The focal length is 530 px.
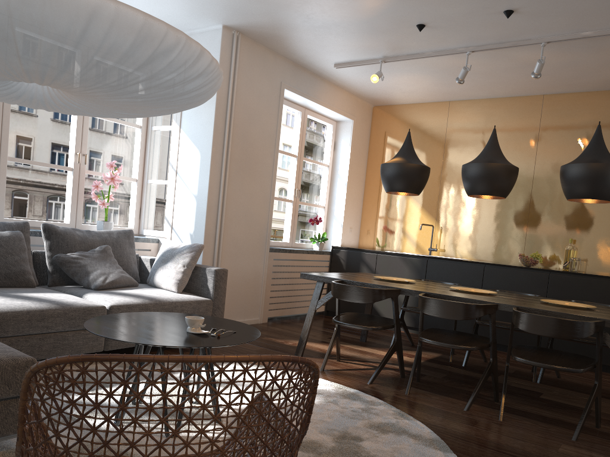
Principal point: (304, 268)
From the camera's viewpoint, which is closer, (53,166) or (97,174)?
(53,166)

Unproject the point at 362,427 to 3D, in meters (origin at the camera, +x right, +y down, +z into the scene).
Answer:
(0.30, 0.84, 2.79)

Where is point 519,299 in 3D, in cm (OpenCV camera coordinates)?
(157, 23, 385)

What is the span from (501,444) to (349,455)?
2.95 feet

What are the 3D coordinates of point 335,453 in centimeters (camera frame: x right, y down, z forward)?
(14, 85, 242)

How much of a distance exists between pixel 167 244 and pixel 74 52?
2853mm

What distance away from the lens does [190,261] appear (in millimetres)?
4255

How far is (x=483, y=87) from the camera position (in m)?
5.78

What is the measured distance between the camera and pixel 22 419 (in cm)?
110

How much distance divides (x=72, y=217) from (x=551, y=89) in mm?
5023

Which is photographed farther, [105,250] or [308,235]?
[308,235]

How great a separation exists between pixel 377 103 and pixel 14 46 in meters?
5.76

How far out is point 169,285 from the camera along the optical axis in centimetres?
419

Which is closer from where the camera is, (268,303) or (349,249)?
(268,303)

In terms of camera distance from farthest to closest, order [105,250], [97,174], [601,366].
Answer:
[97,174], [105,250], [601,366]

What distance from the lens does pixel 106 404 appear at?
2.74m

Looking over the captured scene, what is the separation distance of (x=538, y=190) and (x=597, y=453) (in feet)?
12.2

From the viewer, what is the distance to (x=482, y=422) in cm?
308

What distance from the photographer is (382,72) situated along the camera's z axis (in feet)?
18.4

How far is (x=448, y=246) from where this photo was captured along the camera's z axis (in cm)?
643

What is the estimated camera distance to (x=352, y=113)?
666cm

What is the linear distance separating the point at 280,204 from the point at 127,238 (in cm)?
4698

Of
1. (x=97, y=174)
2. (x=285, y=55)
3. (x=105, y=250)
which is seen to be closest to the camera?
(x=105, y=250)
